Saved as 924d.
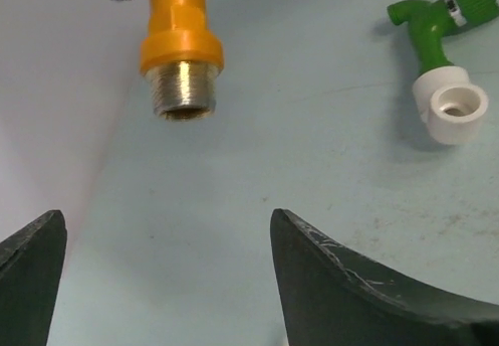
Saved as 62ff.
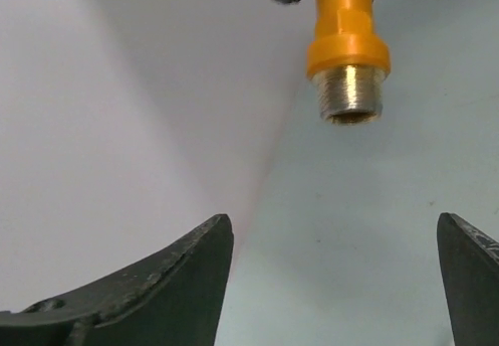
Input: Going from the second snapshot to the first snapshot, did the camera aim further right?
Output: yes
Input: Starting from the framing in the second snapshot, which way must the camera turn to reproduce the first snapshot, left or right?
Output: right
